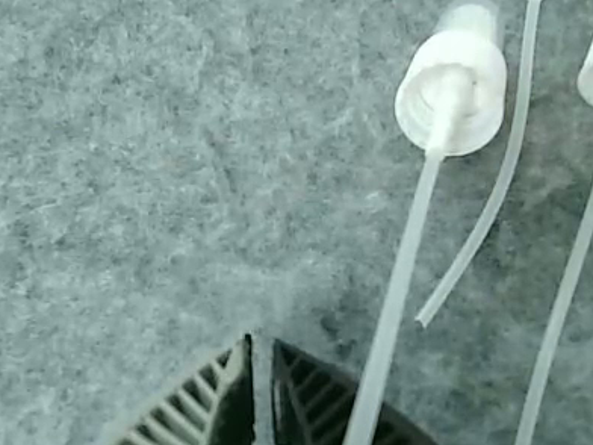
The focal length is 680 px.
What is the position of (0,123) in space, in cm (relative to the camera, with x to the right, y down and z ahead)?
(-6.9, -2.3, 16.6)

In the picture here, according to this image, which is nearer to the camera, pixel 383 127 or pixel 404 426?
pixel 404 426

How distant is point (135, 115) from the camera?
16.5 centimetres

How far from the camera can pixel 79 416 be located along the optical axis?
14.2 cm

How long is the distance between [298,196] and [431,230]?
0.03 m

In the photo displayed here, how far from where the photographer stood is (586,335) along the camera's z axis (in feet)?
0.47

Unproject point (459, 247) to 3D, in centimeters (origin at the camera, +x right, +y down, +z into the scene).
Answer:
(3.6, 0.6, 15.0)

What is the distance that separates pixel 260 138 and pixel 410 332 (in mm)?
57

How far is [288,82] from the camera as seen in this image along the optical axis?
0.17 metres

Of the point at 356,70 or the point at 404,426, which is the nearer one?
the point at 404,426

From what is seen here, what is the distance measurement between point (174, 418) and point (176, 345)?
1.61 inches

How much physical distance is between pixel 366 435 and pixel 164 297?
0.219 feet

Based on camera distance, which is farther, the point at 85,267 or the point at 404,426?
the point at 85,267

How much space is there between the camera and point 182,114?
0.17 meters

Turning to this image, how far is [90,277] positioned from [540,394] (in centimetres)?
10.0

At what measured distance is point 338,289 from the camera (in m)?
0.15

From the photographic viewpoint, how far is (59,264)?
6.05 inches

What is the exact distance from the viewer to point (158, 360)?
0.476ft

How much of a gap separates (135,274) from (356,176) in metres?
0.05

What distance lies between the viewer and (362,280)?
0.15m

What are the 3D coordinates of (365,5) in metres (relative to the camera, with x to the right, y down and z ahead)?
(0.017, -0.053, 0.172)
